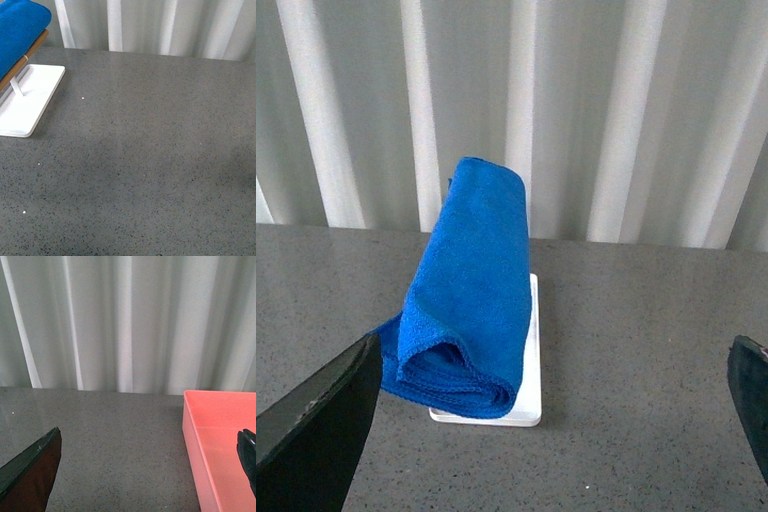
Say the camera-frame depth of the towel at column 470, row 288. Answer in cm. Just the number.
33.3
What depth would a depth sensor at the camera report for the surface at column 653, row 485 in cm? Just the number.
35.2
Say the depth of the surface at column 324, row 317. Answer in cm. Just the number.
52.7
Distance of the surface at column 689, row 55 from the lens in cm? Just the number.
58.0
